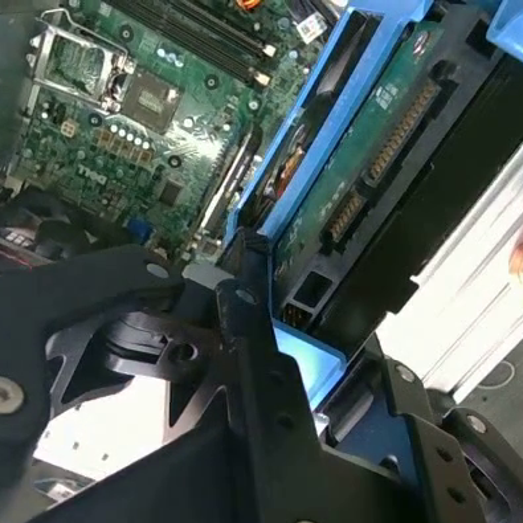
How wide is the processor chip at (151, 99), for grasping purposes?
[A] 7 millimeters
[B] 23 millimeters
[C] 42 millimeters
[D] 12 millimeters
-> [C] 42 millimeters
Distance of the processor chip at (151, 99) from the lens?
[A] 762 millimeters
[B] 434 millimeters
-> [B] 434 millimeters
